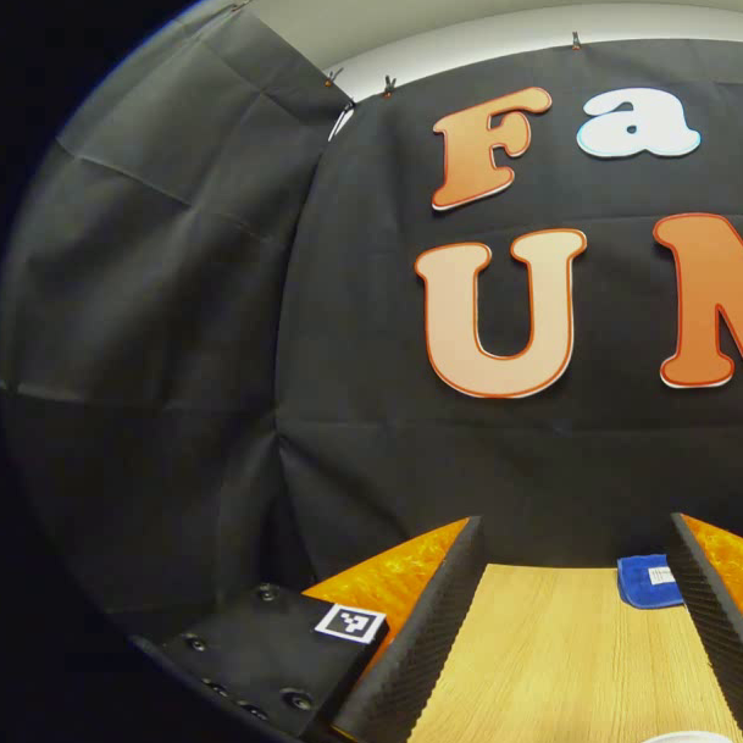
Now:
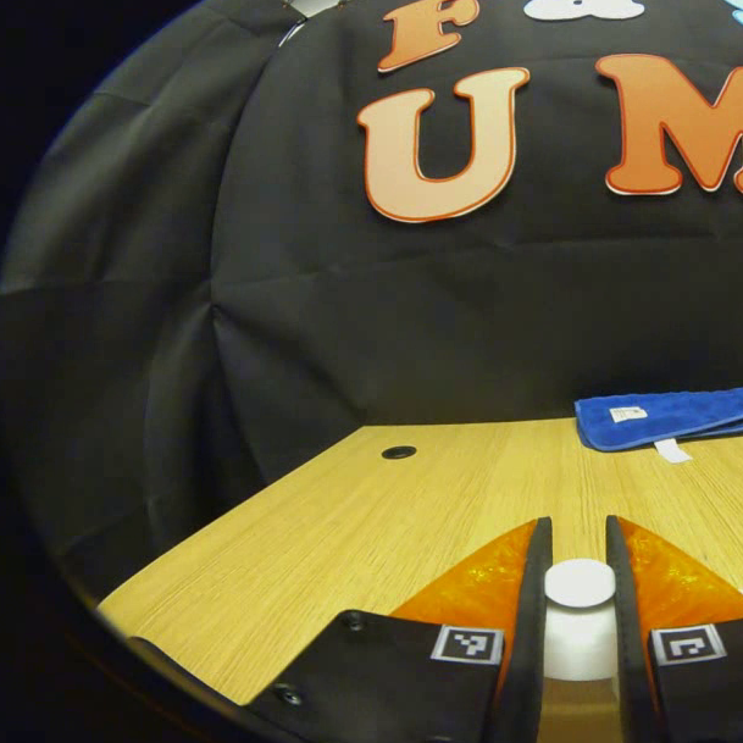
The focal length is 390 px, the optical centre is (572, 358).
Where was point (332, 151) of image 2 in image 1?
[391, 295]
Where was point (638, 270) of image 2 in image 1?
[687, 453]
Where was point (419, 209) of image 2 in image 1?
[480, 384]
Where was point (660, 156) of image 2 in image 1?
[714, 344]
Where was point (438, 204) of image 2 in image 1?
[499, 382]
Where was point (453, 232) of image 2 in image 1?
[514, 408]
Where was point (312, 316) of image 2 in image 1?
[377, 462]
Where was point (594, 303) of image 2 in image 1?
[644, 481]
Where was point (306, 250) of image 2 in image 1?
[371, 401]
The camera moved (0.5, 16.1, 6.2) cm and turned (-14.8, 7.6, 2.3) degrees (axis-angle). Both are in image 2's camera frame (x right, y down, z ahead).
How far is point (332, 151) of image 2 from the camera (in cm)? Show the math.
Match in image 1: (391, 295)
Lens distortion: too large to triangulate
Depth ≈ 51.8 cm
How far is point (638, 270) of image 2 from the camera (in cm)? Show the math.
Match in image 1: (687, 453)
Lens distortion: too large to triangulate
Depth ≈ 57.4 cm
